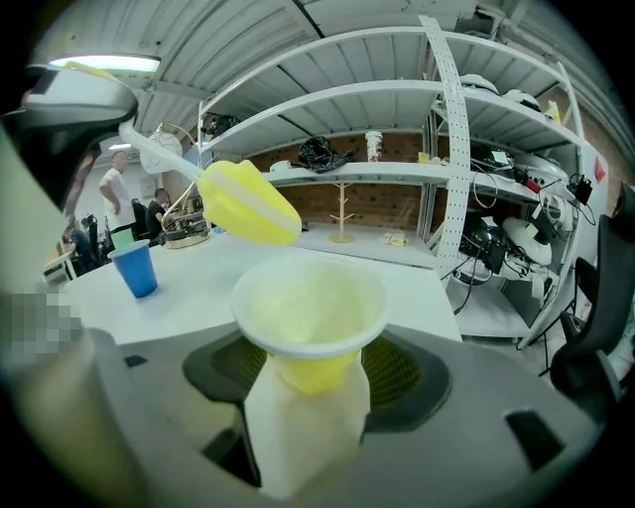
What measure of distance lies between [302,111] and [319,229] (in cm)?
84.4

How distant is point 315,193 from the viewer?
1473mm

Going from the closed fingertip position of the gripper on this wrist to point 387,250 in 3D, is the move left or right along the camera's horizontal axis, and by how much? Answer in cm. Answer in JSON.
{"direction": "right", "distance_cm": 38.0}

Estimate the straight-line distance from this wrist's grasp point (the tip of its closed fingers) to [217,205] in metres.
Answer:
0.10

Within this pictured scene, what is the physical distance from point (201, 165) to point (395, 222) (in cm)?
196.2

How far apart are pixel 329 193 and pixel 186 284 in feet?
4.59

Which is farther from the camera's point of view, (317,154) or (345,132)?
(345,132)

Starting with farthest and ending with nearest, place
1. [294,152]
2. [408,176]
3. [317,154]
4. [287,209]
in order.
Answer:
[294,152] → [317,154] → [408,176] → [287,209]

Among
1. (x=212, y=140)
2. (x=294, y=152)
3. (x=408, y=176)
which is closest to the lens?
(x=408, y=176)

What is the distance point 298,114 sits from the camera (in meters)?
0.79

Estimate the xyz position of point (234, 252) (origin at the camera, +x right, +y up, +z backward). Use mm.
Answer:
(-190, -8, -326)

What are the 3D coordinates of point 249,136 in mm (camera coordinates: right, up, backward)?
(-557, 947, -1022)

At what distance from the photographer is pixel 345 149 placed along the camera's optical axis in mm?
1185

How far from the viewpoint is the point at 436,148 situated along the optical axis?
815 mm

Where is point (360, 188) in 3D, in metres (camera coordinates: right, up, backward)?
(0.401, 0.550, -1.263)

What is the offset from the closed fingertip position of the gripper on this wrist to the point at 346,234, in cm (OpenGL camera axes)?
(22.1, 15.4, -91.8)

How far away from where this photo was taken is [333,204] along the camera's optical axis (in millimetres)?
1432

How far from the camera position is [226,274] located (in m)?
0.23

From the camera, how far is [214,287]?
0.19m

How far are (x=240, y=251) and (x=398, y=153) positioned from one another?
1.35m

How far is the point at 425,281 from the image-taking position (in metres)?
0.20

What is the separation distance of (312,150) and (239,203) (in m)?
0.81

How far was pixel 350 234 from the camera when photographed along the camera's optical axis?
3.387 feet

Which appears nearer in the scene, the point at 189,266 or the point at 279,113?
the point at 189,266

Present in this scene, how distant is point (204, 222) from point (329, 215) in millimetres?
1761

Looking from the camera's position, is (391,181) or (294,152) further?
(294,152)

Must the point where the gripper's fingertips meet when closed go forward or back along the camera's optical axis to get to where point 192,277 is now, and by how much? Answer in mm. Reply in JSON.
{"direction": "forward", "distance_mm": 110}
